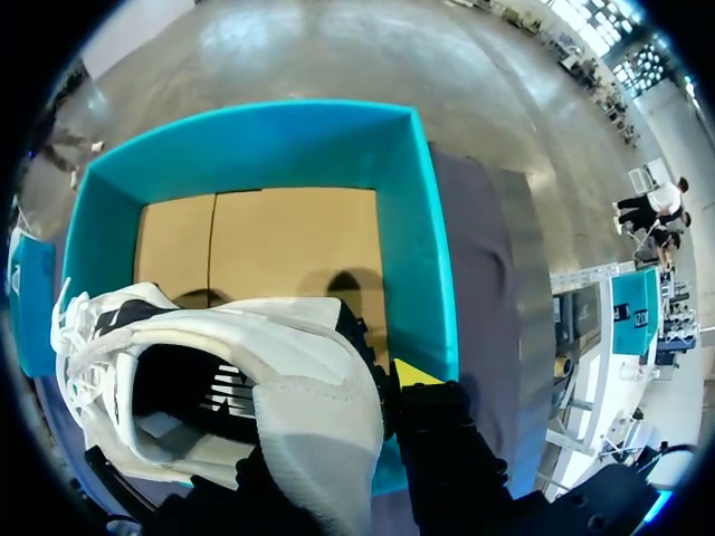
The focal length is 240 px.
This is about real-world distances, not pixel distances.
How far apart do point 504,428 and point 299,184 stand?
0.48 metres

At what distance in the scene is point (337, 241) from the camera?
0.875 feet

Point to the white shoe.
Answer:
(302, 370)

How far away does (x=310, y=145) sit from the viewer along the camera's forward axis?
193mm

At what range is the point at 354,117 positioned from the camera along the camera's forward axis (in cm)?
16.3

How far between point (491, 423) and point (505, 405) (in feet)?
0.12

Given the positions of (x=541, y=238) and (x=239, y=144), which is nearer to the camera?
(x=239, y=144)

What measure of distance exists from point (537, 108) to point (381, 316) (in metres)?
3.45

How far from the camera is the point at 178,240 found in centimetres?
22.1

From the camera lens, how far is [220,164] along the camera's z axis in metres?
0.19

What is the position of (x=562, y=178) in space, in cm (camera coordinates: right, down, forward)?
(198.2, -101.1, 171.3)

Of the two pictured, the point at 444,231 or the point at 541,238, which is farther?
the point at 541,238

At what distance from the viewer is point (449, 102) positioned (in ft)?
4.83

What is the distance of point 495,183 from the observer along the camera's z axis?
13.79 inches

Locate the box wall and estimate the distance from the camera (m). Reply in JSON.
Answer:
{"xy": [415, 225], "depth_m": 0.179}

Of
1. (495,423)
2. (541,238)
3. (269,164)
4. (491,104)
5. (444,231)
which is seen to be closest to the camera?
(444,231)

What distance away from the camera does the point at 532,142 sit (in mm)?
1669

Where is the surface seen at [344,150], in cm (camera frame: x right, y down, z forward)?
(-2.8, -12.2, 20.7)

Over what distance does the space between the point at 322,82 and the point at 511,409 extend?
195.7cm
